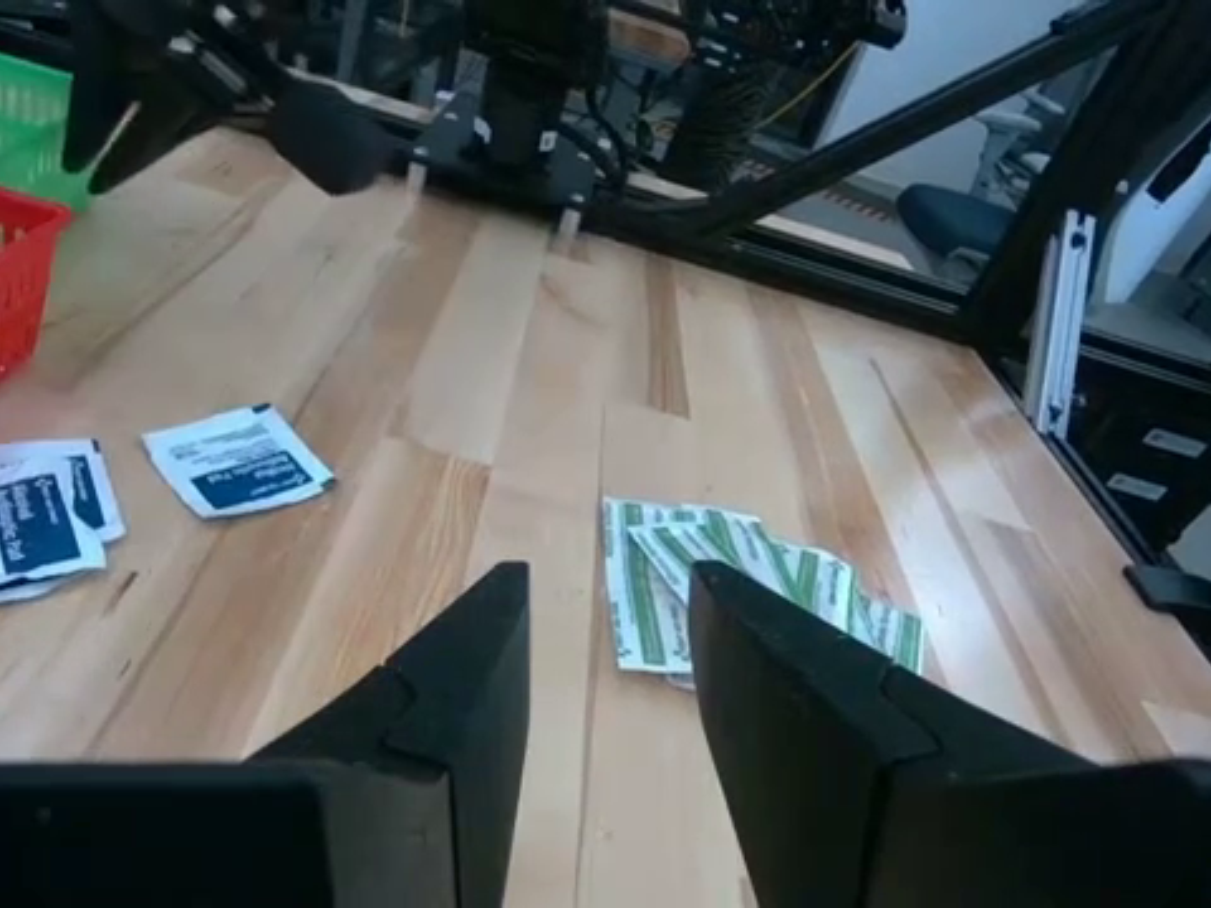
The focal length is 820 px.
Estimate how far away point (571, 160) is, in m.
0.574
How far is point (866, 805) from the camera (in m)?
0.062
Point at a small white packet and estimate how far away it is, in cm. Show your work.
Position in the image: (235, 462)
Opposite edges: (167, 481), (307, 446)
Span in pixels = √((307 - 167)² + (481 - 446)²) = 144 px
Real span ≈ 4.9 cm
Depth = focal length · real span / span in pixels = 820 · 4.9 / 144 = 27.9 cm
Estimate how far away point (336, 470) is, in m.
0.296
